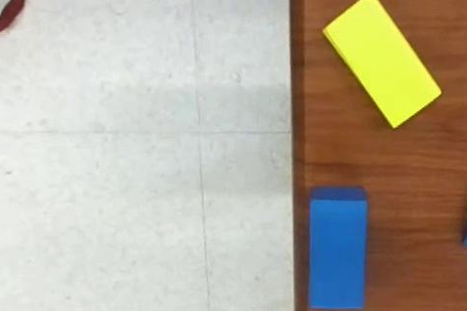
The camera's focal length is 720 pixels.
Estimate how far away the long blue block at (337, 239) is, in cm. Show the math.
Real size ≈ 6.2 cm
Opposite edges: (337, 308), (338, 187)
Size in pixels = √((338 - 337)² + (308 - 187)²) = 121 px
Distance = focal length · real size / size in pixels = 720 · 6.2 / 121 = 36.9 cm
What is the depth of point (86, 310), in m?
1.210
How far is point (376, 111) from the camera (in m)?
0.366
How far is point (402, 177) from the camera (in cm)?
37.7
